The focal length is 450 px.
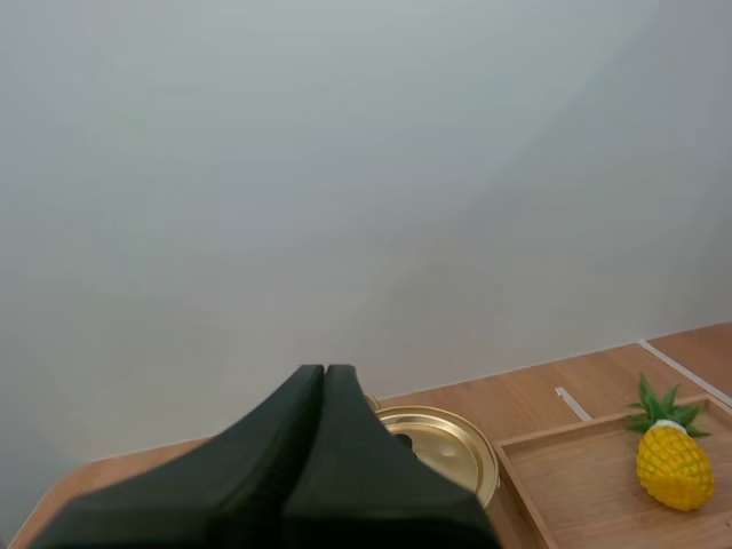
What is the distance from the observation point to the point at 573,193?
1.825 feet

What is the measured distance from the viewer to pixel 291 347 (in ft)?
1.882

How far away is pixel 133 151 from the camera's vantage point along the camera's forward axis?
18.10 inches

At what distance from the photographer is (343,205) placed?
516mm

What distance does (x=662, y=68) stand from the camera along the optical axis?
0.516m

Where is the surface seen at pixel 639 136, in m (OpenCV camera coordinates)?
(0.328, -0.167, 0.542)

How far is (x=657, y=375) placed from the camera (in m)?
0.579

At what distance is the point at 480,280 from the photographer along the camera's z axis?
580 mm

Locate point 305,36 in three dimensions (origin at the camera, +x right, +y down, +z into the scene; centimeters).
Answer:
(-6.9, -23.8, 44.5)

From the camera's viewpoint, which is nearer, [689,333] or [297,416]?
[297,416]

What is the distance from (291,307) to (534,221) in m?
0.325

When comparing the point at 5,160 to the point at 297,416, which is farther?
the point at 5,160

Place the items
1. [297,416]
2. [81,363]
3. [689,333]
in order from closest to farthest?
1. [297,416]
2. [81,363]
3. [689,333]

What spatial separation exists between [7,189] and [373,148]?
38.3cm

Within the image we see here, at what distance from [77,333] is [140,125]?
0.853 feet

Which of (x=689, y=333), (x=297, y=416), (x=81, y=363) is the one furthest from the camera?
(x=689, y=333)

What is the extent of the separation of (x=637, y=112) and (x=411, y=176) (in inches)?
11.31

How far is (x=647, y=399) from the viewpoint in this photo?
454 mm

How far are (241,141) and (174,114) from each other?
0.070 meters

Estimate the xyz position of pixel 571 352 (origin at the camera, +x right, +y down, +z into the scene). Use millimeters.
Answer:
(288, 119, 645)

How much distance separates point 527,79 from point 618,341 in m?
0.401

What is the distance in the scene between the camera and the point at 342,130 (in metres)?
0.485

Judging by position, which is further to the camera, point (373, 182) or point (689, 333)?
point (689, 333)
